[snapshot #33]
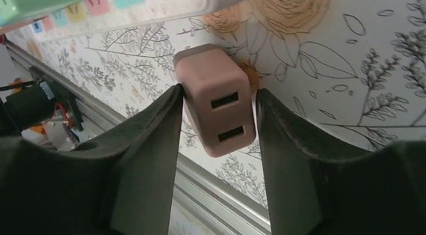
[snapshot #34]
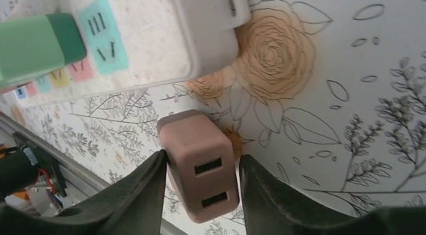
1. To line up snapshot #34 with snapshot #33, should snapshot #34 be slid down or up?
up
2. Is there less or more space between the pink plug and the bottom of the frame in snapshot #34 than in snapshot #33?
less
